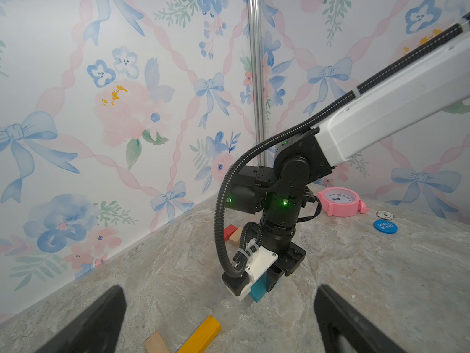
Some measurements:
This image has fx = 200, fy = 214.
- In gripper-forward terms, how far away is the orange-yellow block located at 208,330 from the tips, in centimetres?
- Something like 14.8 centimetres.
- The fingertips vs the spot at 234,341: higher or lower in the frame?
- In the frame, the fingertips appear higher than the spot at 234,341.
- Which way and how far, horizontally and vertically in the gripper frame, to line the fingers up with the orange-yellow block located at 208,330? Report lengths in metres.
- Shift 0.024 metres left and 0.310 metres down.
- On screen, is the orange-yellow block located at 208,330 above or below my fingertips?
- In the picture, the orange-yellow block located at 208,330 is below the fingertips.
